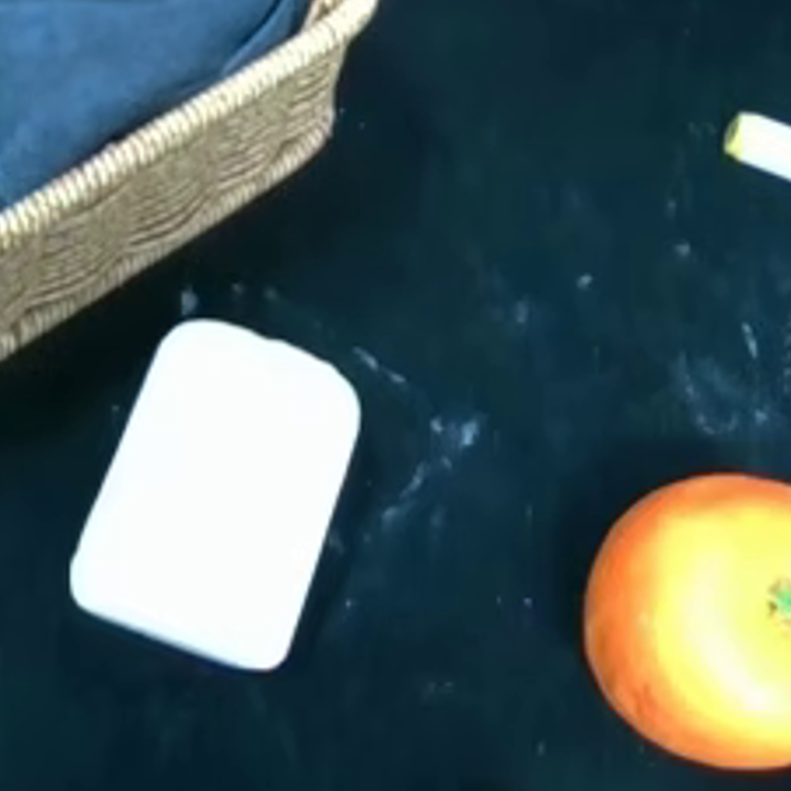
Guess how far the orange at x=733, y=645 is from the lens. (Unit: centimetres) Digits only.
26.9
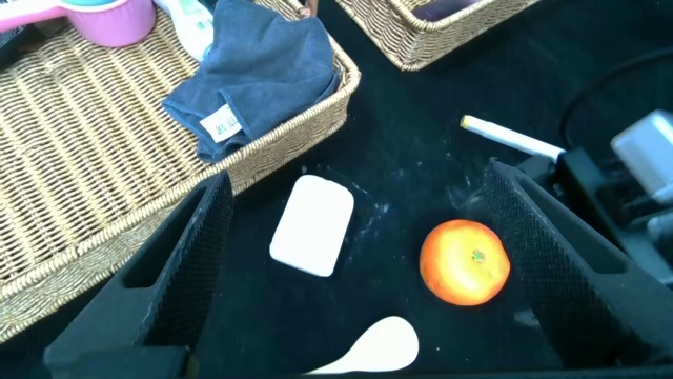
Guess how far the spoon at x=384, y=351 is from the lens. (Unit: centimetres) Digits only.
28.5
